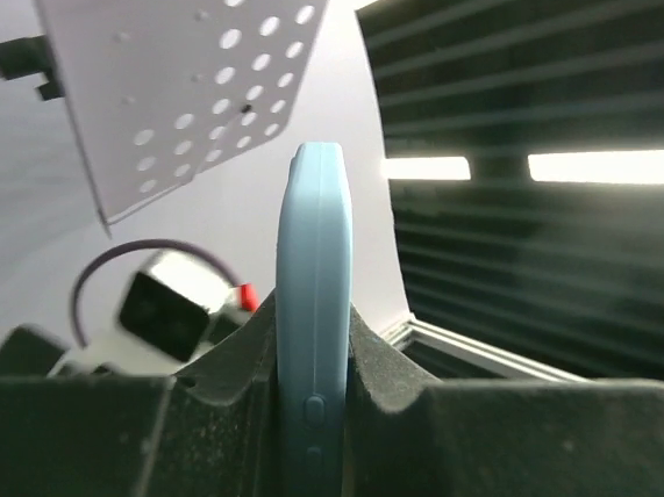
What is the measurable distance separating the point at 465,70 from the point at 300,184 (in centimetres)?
283.5

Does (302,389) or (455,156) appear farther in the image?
(455,156)

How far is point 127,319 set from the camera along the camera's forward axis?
218mm

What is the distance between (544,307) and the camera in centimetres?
269.1

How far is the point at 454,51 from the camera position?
2.630 m

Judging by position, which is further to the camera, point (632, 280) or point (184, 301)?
point (632, 280)

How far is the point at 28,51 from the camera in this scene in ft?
1.038

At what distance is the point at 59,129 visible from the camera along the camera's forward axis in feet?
1.859

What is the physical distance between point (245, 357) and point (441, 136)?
2991 millimetres

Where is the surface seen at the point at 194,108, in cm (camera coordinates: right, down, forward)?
(-13.3, -13.6, 43.6)

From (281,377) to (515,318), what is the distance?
2.988 meters

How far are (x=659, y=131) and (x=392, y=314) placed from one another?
1839 millimetres

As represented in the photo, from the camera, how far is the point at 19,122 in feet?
1.772

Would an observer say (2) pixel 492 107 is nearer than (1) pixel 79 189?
No

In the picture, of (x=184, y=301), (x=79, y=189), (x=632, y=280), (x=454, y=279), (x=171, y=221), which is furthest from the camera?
(x=454, y=279)

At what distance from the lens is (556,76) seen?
2.285 meters

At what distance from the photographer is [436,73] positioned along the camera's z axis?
2.769m

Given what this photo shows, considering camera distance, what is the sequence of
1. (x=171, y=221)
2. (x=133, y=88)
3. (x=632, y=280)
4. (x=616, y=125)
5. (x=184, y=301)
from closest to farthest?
(x=184, y=301) → (x=133, y=88) → (x=171, y=221) → (x=616, y=125) → (x=632, y=280)

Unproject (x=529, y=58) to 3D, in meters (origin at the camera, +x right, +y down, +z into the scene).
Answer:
(1.009, -0.972, 2.337)

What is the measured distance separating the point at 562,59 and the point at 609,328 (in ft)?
4.650

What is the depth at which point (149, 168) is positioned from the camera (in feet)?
1.533

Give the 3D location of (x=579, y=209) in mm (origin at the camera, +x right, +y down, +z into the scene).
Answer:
(1305, -205, 2427)

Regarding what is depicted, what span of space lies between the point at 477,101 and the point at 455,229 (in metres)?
0.806
